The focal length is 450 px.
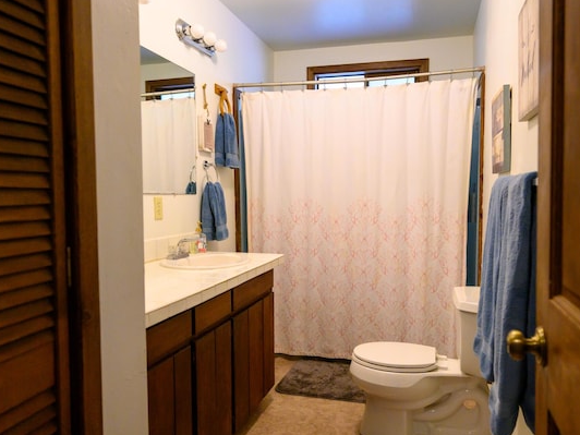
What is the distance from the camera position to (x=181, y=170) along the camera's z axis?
8.43 feet

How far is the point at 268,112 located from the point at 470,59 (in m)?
1.73

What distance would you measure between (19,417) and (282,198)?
258 centimetres

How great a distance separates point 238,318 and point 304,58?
2708 mm

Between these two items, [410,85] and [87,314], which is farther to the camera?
[410,85]

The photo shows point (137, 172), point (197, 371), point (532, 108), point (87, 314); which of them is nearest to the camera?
point (87, 314)

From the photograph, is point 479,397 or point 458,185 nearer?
point 479,397

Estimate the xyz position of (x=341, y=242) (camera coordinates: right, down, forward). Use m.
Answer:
(0.36, 0.18, 3.10)

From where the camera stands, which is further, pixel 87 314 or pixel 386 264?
pixel 386 264

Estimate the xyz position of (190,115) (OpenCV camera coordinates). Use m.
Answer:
(-0.58, -0.60, 2.62)

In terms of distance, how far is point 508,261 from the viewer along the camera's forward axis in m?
1.13

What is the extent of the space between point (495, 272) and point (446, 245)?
1.61 m

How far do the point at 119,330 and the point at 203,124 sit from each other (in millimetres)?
1946

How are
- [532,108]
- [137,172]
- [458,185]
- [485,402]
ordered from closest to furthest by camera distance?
1. [137,172]
2. [532,108]
3. [485,402]
4. [458,185]

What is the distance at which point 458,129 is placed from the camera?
112 inches

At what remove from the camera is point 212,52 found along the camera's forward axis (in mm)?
2851

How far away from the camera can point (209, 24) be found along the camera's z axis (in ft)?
9.35

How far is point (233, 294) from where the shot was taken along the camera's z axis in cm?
196

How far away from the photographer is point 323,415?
94.2 inches

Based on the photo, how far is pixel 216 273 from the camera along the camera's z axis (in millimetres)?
1966

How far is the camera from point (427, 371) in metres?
2.06

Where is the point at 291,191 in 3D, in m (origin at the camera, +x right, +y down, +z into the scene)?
(0.01, -0.19, 3.20)

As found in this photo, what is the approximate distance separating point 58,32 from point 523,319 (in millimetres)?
1167
